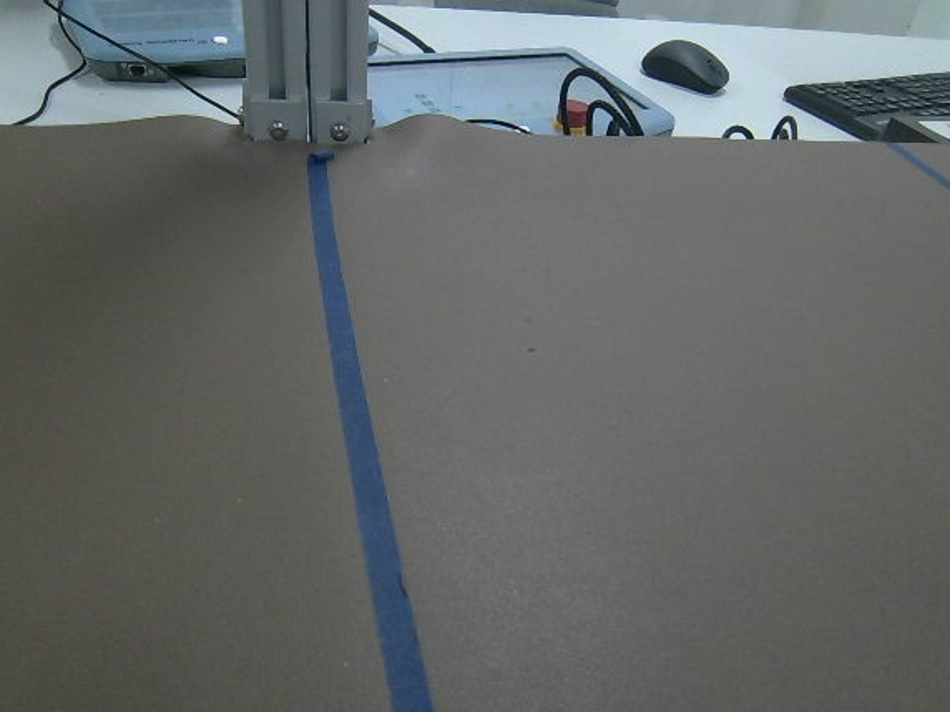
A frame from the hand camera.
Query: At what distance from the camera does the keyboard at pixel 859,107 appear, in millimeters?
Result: Looks like 855 millimeters.
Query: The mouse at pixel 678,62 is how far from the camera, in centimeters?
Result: Roughly 87.9 centimeters.
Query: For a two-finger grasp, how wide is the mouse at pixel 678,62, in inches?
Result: Best guess: 2.0 inches.
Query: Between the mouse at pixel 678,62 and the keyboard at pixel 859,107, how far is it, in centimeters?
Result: Looks like 20.6 centimeters.
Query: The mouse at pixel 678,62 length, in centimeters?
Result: That's around 9.5 centimeters.
